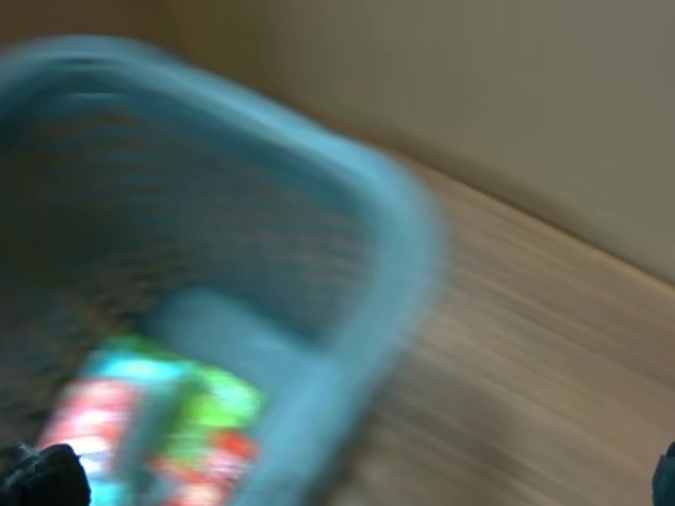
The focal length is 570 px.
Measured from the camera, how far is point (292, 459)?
0.229 metres

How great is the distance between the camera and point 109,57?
357 mm

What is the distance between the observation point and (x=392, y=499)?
0.468 meters

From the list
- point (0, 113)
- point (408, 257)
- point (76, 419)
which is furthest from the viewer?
point (76, 419)

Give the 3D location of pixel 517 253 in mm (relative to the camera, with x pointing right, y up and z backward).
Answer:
(187, -1, -581)

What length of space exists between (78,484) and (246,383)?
1.360 feet

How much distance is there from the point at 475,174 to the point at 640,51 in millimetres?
233

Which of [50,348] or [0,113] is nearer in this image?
[0,113]

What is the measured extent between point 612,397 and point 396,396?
0.638 feet

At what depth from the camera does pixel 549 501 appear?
45.3cm

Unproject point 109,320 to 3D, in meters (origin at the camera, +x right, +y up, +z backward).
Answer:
(-0.197, -0.059, -0.508)

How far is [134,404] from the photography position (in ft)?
1.412

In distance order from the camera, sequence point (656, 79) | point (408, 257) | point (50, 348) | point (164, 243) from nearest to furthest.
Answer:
1. point (408, 257)
2. point (656, 79)
3. point (50, 348)
4. point (164, 243)

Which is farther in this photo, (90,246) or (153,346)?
(153,346)

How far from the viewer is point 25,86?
358 millimetres

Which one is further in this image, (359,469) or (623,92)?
(359,469)

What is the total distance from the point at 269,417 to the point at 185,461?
0.074m

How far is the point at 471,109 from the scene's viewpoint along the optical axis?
539mm

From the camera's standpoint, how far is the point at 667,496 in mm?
88

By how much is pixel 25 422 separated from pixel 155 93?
29.7 cm

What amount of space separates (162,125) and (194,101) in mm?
46

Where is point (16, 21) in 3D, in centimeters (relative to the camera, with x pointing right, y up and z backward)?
(-31.9, 23.1, -59.7)

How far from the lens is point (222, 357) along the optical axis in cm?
51.8
